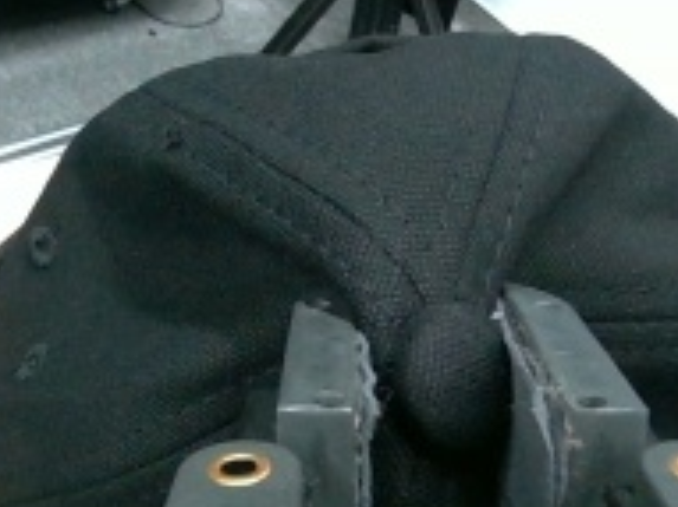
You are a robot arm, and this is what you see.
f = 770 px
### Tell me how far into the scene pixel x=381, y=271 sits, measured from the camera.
10.2 cm

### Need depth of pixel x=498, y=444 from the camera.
9.8 cm

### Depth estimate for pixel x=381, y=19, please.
168.4 cm

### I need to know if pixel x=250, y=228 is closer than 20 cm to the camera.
yes

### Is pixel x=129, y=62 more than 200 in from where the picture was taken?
no

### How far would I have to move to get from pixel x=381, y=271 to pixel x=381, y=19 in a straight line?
166.2 cm

